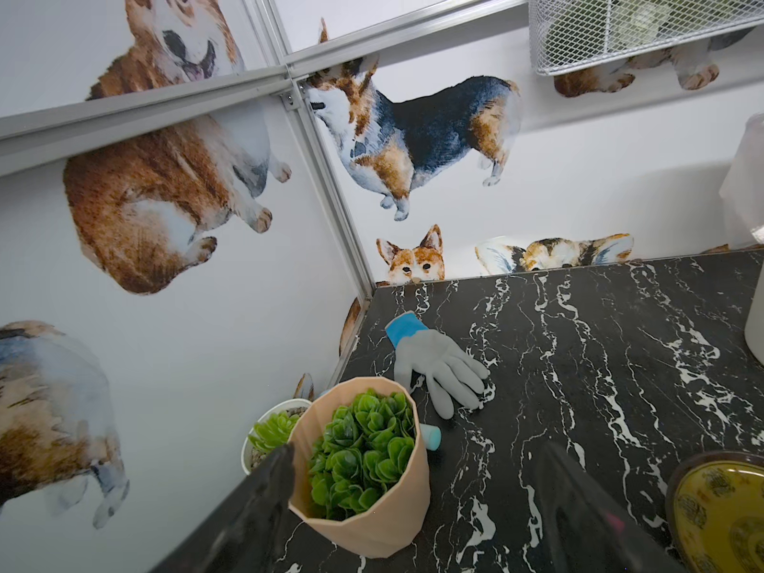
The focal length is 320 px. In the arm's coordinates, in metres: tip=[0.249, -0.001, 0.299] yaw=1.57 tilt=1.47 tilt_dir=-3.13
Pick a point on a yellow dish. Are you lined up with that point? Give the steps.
Yellow dish: pixel (756, 520)
Going straight down, the gripper lands: below the image
Error right in the image ≈ 0.239 m
Error up in the image ≈ 0.076 m
Image right, in the arm's axes = (cos(yaw), sin(yaw)) = (cos(1.57), sin(1.57)) = (0.001, 1.000)
Image up, in the arm's axes = (-sin(yaw), cos(yaw)) = (-1.000, 0.001)
Move = error right · image right + error up · image up = 0.239 · (0.001, 1.000) + 0.076 · (-1.000, 0.001) = (-0.076, 0.239) m
Target = tip + move = (0.249, -0.001) + (-0.076, 0.239) = (0.173, 0.238) m
Distance to move = √((-0.076)² + 0.239²) = 0.251 m
Lined up (within 0.02 m)? 0.251 ≥ 0.02, so no
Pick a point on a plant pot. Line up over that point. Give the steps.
Plant pot: pixel (382, 530)
Going straight down, the gripper lands: below the image
Error right in the image ≈ -0.079 m
Error up in the image ≈ 0.074 m
Image right, in the arm's axes = (cos(yaw), sin(yaw)) = (cos(1.57), sin(1.57)) = (0.001, 1.000)
Image up, in the arm's axes = (-sin(yaw), cos(yaw)) = (-1.000, 0.001)
Move = error right · image right + error up · image up = -0.079 · (0.001, 1.000) + 0.074 · (-1.000, 0.001) = (-0.074, -0.079) m
Target = tip + move = (0.249, -0.001) + (-0.074, -0.079) = (0.175, -0.080) m
Distance to move = √((-0.074)² + (-0.079)²) = 0.108 m
Lined up already (within 0.02 m)? 0.108 ≥ 0.02, so no
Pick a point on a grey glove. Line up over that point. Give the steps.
Grey glove: pixel (430, 354)
Going straight down, the gripper lands: below the image
Error right in the image ≈ -0.038 m
Error up in the image ≈ 0.309 m
Image right, in the arm's axes = (cos(yaw), sin(yaw)) = (cos(1.57), sin(1.57)) = (0.001, 1.000)
Image up, in the arm's axes = (-sin(yaw), cos(yaw)) = (-1.000, 0.001)
Move = error right · image right + error up · image up = -0.038 · (0.001, 1.000) + 0.309 · (-1.000, 0.001) = (-0.309, -0.038) m
Target = tip + move = (0.249, -0.001) + (-0.309, -0.038) = (-0.060, -0.039) m
Distance to move = √((-0.309)² + (-0.038)²) = 0.311 m
Lined up already (within 0.02 m)? 0.311 ≥ 0.02, so no
